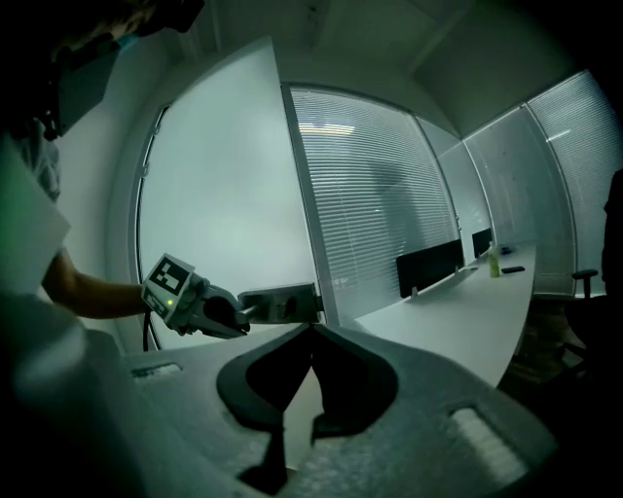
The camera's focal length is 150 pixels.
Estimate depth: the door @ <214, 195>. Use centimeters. 58.0 cm
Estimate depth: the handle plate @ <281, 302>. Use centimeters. 25.3 cm
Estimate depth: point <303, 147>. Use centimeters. 68.4 cm
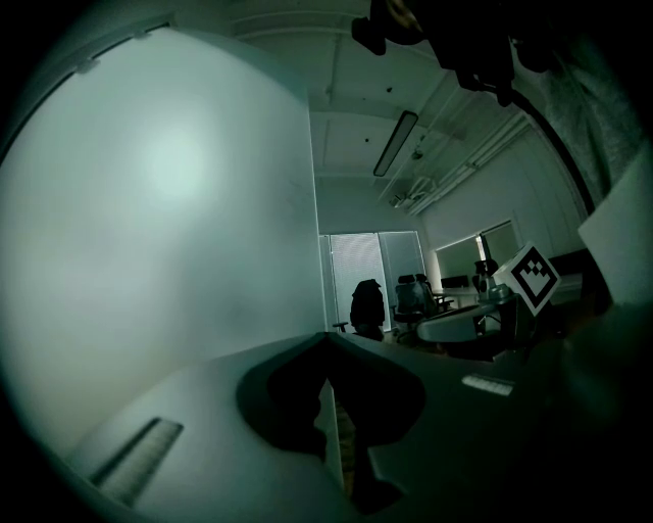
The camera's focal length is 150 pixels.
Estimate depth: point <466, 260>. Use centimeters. 249.9 cm
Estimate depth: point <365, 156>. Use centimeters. 288.2 cm
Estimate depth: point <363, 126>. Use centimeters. 212.1 cm
